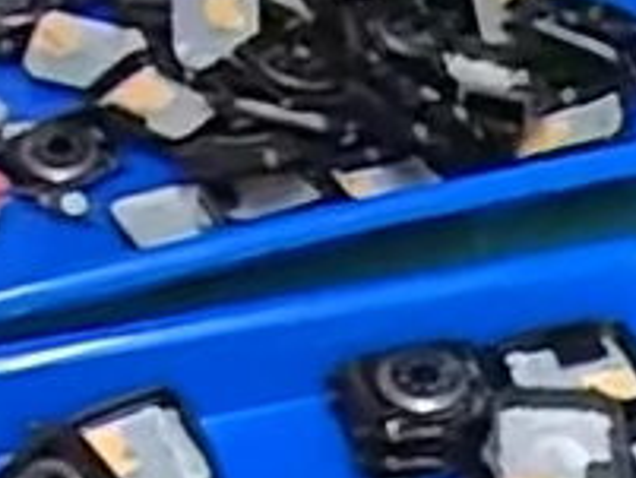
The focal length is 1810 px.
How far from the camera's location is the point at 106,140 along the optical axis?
0.604 m

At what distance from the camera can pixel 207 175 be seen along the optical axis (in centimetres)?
58.0

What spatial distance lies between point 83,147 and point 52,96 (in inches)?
1.43

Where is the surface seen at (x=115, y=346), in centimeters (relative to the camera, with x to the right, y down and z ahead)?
(-5.7, 3.0, 51.0)

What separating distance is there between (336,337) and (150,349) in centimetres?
5.4

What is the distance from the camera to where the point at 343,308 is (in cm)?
52.4

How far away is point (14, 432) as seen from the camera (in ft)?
1.612

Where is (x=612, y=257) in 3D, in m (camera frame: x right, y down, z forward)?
(0.088, 0.006, 0.541)

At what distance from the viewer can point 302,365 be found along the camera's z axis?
0.520 metres

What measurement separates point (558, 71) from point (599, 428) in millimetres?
157

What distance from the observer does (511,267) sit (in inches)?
21.07

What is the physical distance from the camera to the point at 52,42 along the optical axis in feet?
2.077

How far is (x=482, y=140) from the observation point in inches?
22.72

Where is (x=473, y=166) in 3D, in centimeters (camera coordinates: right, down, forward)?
(4.9, -2.3, 57.5)

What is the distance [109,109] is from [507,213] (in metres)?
0.141

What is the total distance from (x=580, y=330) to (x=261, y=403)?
96 mm

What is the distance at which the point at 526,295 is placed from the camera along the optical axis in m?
0.530
